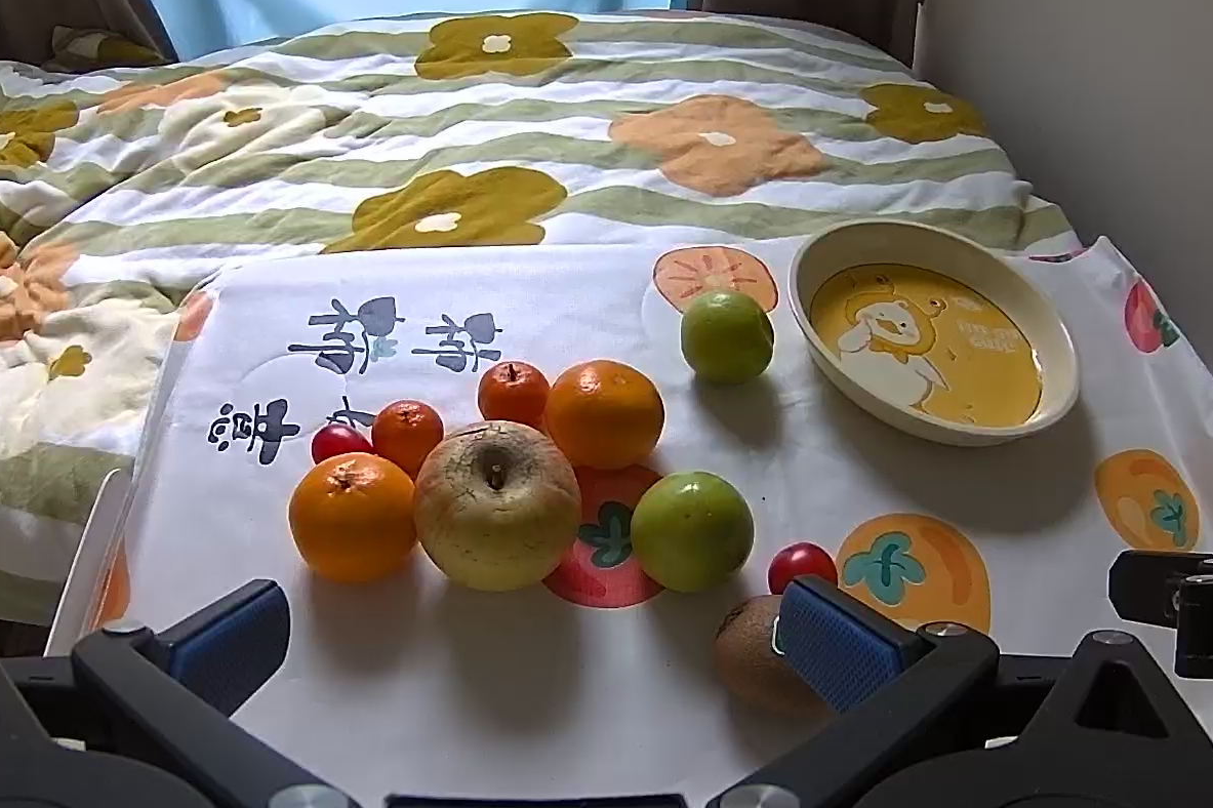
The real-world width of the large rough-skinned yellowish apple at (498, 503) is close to 7 cm.
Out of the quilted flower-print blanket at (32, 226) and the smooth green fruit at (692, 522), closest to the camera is the smooth green fruit.
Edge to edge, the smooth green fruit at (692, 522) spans 5 cm.
